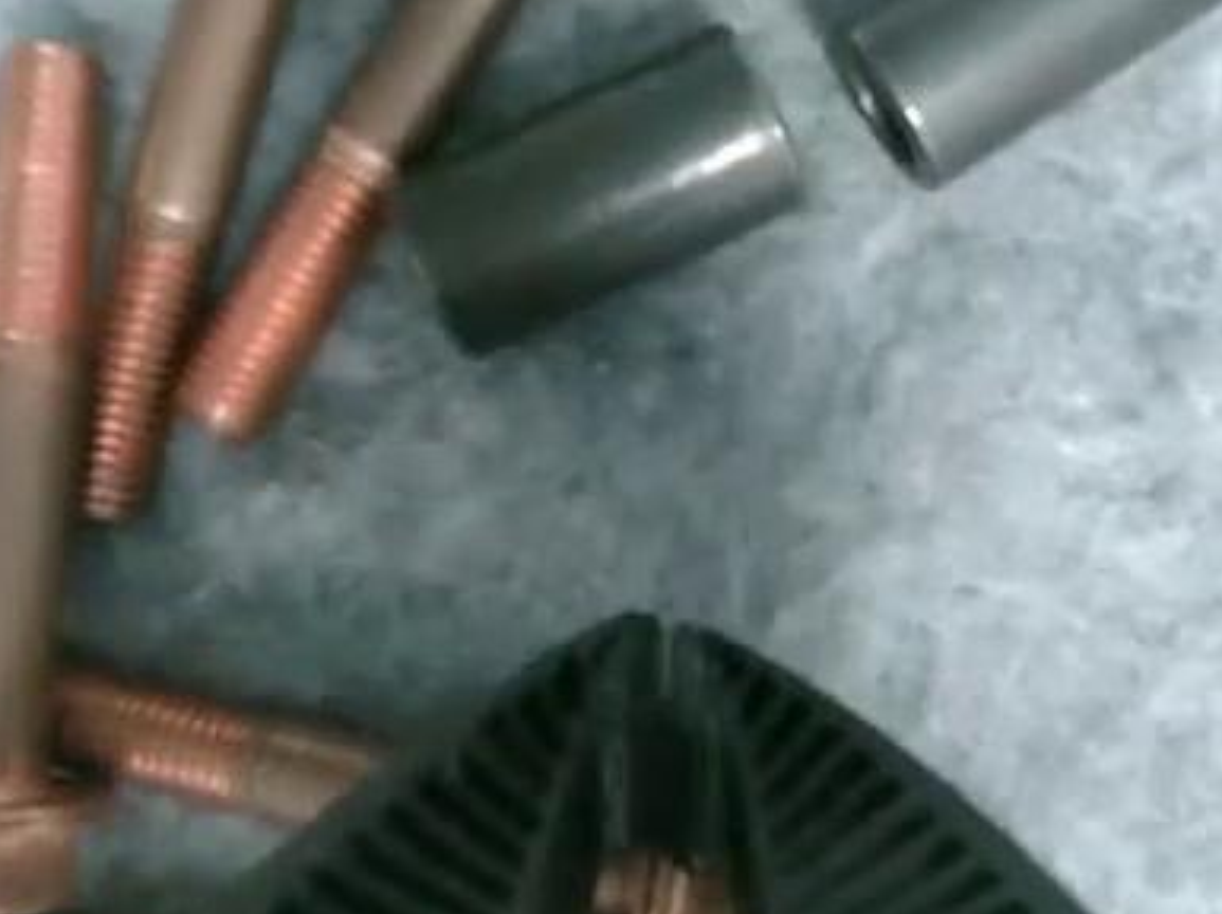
Question: Please estimate the real-world length of the sleeve near (607, 185), taking its longest visible dimension.
1. 3 centimeters 2. 6 centimeters
Answer: 1

Question: Report the depth value at the sleeve near (607, 185).
1. 21 centimeters 2. 12 centimeters 3. 7 centimeters
Answer: 2

Question: is the sleeve near (607, 185) thinner than 4 centimeters across
1. No 2. Yes
Answer: 2

